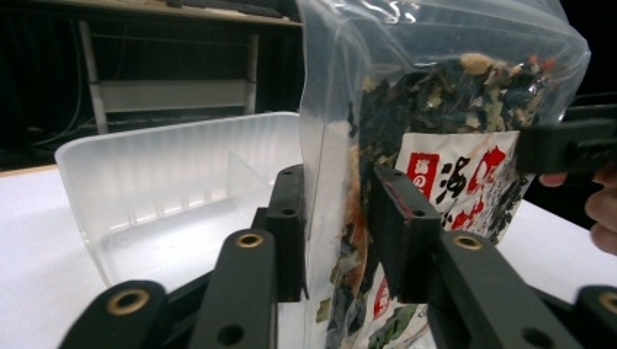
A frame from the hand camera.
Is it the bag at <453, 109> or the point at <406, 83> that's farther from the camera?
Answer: That's the bag at <453, 109>.
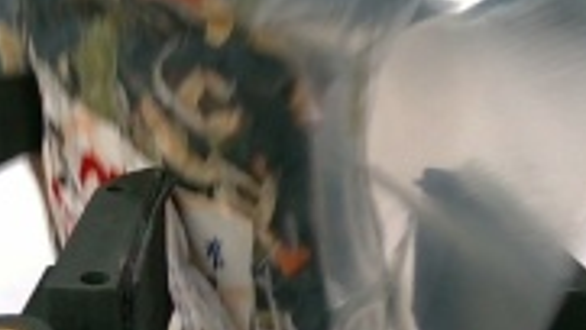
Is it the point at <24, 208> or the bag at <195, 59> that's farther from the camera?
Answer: That's the point at <24, 208>.
